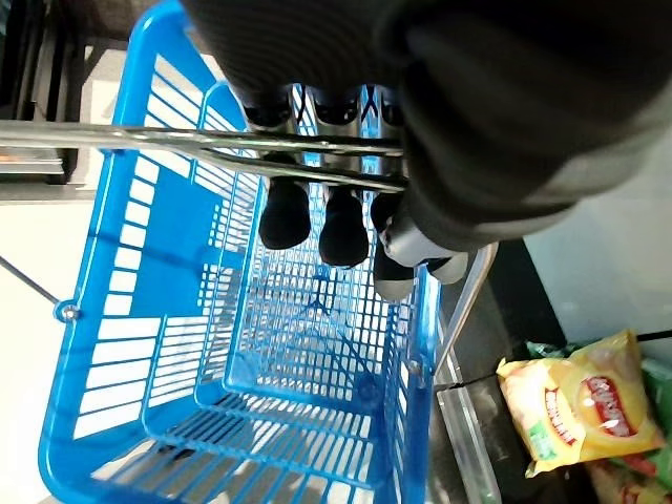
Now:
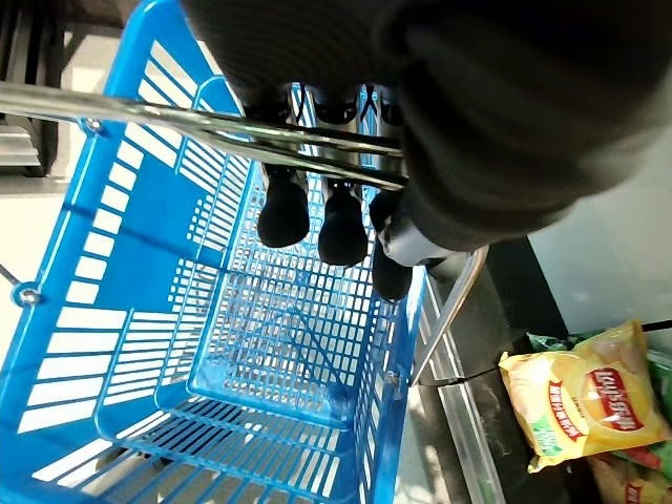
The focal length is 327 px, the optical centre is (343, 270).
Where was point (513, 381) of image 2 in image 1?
[510, 387]
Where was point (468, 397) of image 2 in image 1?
[467, 402]
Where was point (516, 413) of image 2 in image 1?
[513, 418]
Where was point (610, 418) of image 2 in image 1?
[605, 424]
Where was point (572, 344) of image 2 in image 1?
[569, 352]
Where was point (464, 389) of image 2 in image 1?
[462, 393]
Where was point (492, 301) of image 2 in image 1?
[492, 309]
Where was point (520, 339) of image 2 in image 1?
[519, 347]
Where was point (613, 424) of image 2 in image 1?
[608, 431]
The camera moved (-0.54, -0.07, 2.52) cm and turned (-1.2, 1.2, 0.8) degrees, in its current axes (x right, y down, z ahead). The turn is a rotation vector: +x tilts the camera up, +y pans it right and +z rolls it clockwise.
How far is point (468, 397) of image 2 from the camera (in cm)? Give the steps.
In image 1: (467, 402)
Lens distortion: small
Corrected for the turn = (467, 402) rotated by (1.2, -1.2, -0.8) degrees = (460, 391)
Disparity in x = 460 − 468 = -8 px, too small to triangulate
Estimated depth ≈ 55.4 cm
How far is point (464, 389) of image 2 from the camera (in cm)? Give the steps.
In image 1: (462, 393)
Lens distortion: small
Corrected for the turn = (462, 393) rotated by (1.2, -1.2, -0.8) degrees = (455, 383)
Disparity in x = 455 − 464 = -9 px, too small to triangulate
Estimated depth ≈ 55.4 cm
